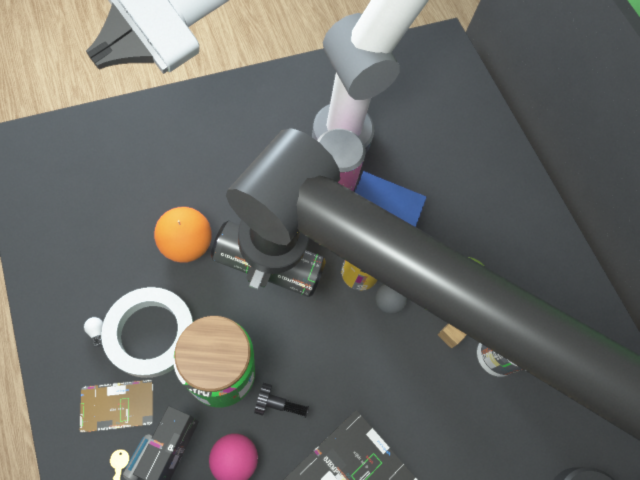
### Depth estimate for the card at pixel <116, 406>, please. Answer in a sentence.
The card at pixel <116, 406> sits about 682 mm away.

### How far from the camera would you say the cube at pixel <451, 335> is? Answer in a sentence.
The camera is 732 mm from the cube at pixel <451, 335>.

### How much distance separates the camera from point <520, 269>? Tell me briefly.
Close to 807 mm.

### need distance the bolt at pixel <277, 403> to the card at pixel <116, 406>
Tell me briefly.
Approximately 200 mm.

